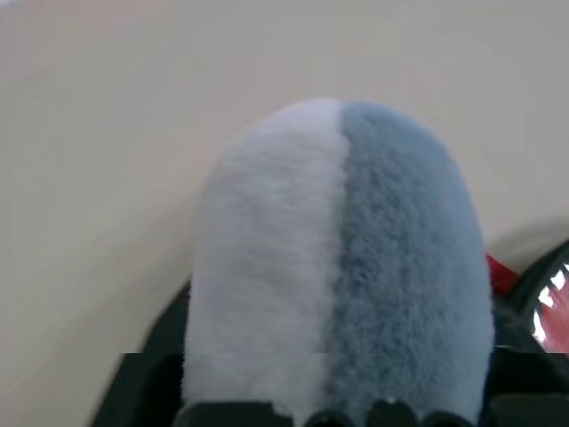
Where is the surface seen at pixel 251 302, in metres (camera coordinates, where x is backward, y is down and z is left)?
(-0.062, 0.015, 0.006)

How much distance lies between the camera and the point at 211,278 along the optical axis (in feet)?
0.210

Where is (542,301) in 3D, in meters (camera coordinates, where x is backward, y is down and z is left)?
(-0.143, 0.035, -0.107)

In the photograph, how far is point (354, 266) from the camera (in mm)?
59

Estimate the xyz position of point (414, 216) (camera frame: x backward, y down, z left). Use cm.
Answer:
(-6.0, 0.0, -2.2)

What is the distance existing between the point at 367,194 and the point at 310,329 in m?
0.025

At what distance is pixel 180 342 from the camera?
66 mm

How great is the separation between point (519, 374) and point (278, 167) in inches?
2.36

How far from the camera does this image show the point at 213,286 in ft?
0.209

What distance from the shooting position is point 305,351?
2.37 inches

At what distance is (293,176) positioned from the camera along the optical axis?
64 millimetres

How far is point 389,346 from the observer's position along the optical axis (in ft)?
0.192

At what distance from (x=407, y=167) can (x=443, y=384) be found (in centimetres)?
3.8

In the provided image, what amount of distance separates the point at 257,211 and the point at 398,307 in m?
0.029

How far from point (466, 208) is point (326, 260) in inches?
1.22

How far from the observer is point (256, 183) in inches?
2.57

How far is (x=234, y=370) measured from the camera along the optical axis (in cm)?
6.2
